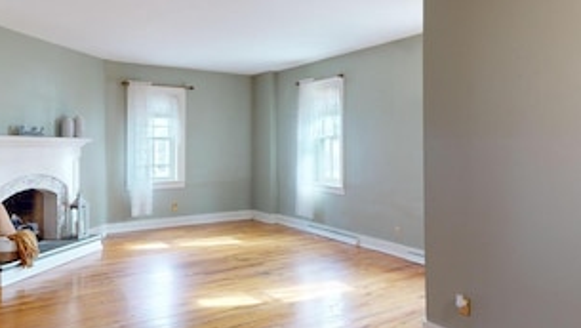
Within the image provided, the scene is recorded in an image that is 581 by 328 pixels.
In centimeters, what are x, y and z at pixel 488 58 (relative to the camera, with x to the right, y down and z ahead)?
(118, -62, 291)

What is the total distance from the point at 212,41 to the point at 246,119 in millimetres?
2925

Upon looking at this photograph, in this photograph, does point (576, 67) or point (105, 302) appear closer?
point (576, 67)

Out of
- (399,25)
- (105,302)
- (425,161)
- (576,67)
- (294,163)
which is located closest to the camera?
(576,67)

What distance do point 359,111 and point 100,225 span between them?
4.13m

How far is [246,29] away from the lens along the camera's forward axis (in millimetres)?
5402

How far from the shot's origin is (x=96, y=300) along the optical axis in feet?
13.9

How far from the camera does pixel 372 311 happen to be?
3914mm

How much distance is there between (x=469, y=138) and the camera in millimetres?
3017

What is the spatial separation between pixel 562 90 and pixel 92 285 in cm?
428

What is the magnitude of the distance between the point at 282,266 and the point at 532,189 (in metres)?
3.28

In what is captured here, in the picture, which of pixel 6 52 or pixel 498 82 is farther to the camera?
pixel 6 52

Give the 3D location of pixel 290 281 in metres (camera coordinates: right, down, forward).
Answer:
(0.01, 1.18, 4.83)

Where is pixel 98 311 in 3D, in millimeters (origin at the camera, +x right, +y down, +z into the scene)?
(-1555, 1206, 3939)

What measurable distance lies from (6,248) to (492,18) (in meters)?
4.88

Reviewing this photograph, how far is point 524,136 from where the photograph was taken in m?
2.71

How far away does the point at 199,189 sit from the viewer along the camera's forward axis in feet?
27.4

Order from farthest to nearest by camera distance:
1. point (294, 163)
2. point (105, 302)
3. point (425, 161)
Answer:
point (294, 163), point (105, 302), point (425, 161)

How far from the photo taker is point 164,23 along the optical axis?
5.16 m

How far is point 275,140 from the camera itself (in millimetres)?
8469

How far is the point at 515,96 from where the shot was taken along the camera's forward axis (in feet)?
9.07

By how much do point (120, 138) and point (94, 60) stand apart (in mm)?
1203

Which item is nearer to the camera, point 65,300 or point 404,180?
point 65,300
